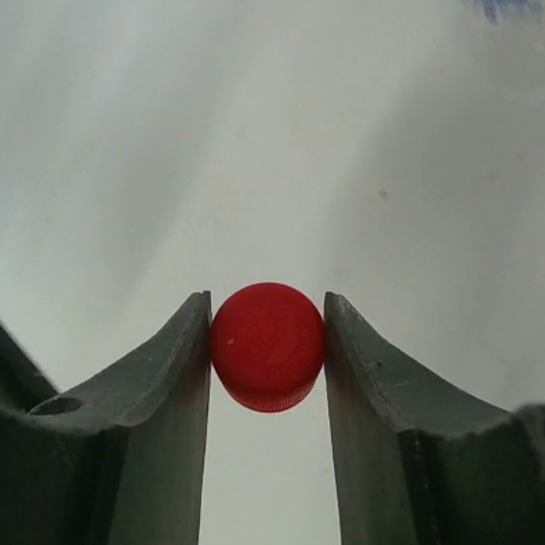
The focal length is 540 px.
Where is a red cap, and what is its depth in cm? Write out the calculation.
Location: (265, 337)
Edges: (266, 283), (266, 411)
Size in the image = 411 − 283 = 128 px
True size ≈ 3.1 cm
Depth = focal length × true size / size in the image = 540 × 3.1 / 128 = 13.1 cm
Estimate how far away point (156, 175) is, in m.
0.383
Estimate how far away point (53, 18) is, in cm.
45.6
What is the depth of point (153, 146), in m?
0.387
